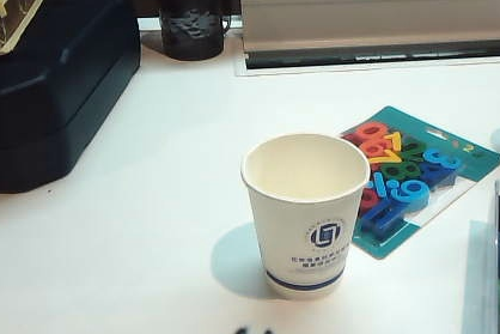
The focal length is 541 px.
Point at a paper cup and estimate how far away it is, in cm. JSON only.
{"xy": [305, 212], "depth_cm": 29.2}
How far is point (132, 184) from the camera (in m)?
0.438
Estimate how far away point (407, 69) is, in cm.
64.0
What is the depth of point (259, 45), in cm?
69.3
